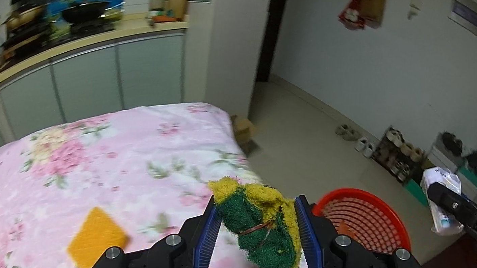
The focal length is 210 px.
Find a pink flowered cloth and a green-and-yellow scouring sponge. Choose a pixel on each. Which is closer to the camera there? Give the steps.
Pink flowered cloth: pixel (144, 164), depth ~ 29.1 cm
Green-and-yellow scouring sponge: pixel (255, 212), depth ~ 11.0 cm
Depths: 11.0 < 29.1
Closer: green-and-yellow scouring sponge
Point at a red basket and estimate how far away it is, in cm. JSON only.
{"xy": [354, 210], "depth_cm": 37.1}
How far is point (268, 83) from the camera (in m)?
2.417
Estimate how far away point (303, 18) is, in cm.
184.2
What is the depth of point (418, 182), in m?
1.322
